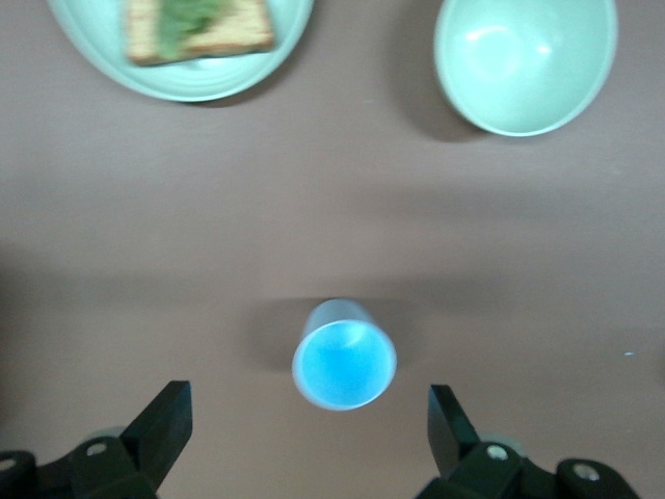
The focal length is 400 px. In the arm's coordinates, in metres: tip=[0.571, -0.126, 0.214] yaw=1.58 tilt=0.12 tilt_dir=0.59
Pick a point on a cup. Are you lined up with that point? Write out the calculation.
Cup: pixel (345, 359)
Where the gripper would land: (309, 276)
Offset right in the image ≈ 0.031 m
Offset up in the image ≈ -0.078 m
Image right, in the arm's axes = (cos(yaw), sin(yaw)) = (cos(1.58), sin(1.58)) = (-0.009, 1.000)
Image up, in the arm's axes = (-sin(yaw), cos(yaw)) = (-1.000, -0.009)
Move = offset right × image right + offset up × image up = 0.031 × (-0.009, 1.000) + (-0.078) × (-1.000, -0.009) = (0.078, 0.032) m
Target = tip + move = (0.571, -0.126) + (0.078, 0.032) = (0.649, -0.094) m
Length of the move = √(0.078² + 0.032²) = 0.084 m
Lined up (within 0.02 m)? 0.084 ≥ 0.02, so no
